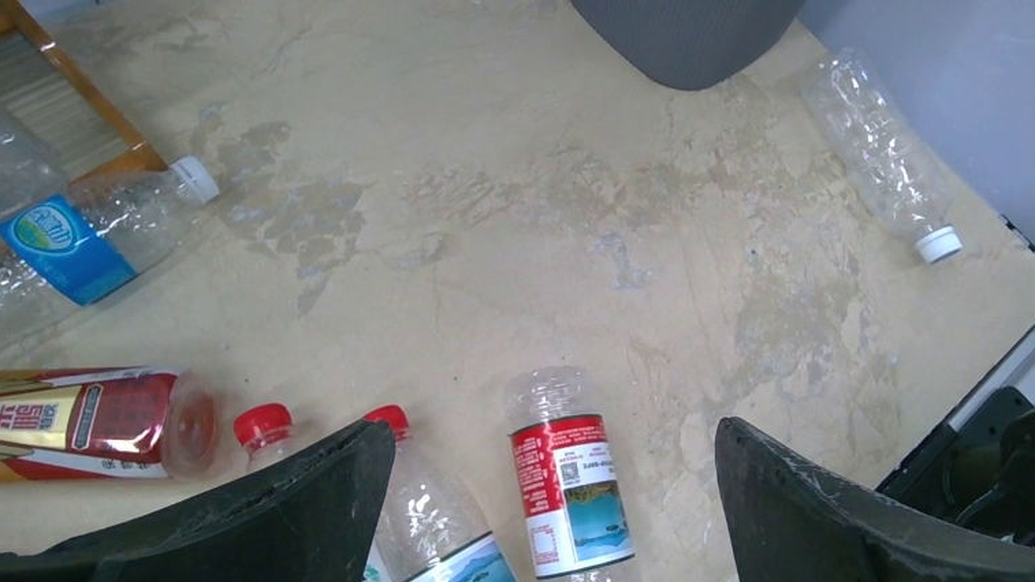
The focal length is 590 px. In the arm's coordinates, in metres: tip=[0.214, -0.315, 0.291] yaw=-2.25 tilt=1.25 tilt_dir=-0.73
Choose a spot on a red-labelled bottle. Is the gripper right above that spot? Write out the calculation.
Red-labelled bottle: at (570, 517)
Spot straight below the gripper: (503, 527)
Gap right in the image: about 0.037 m
Gap up in the image: about 0.002 m
Image right, in the arm's axes = (cos(yaw), sin(yaw)) = (cos(-2.25), sin(-2.25)) = (-0.628, -0.778)
Image up, in the arm's axes = (-sin(yaw), cos(yaw)) = (0.778, -0.628)
Move = gap right * image right + gap up * image up = 0.037 * (-0.628, -0.778) + 0.002 * (0.778, -0.628) = (-0.022, -0.030) m
New position = tip + move = (0.214, -0.315) + (-0.022, -0.030) = (0.192, -0.345) m
Distance to move = sqrt((-0.022)^2 + (-0.030)^2) = 0.037 m
Lined up (within 0.02 m)? 0.037 >= 0.02, so no
